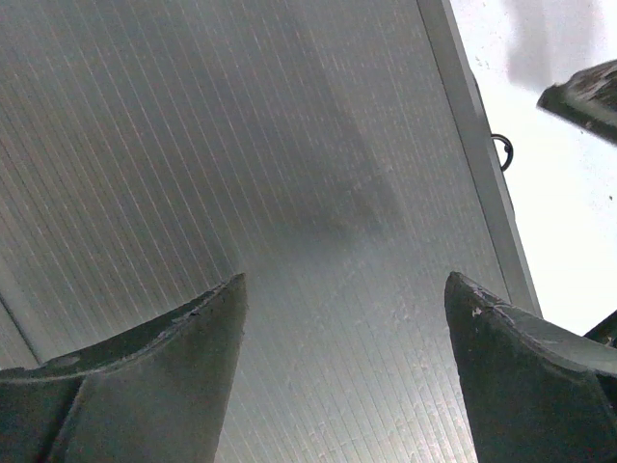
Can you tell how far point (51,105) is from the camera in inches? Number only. 5.3
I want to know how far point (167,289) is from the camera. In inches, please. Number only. 5.9
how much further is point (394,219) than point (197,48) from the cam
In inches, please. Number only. 1.0
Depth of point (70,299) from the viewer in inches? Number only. 5.6
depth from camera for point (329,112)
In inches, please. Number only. 6.1
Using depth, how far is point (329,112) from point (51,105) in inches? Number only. 3.5
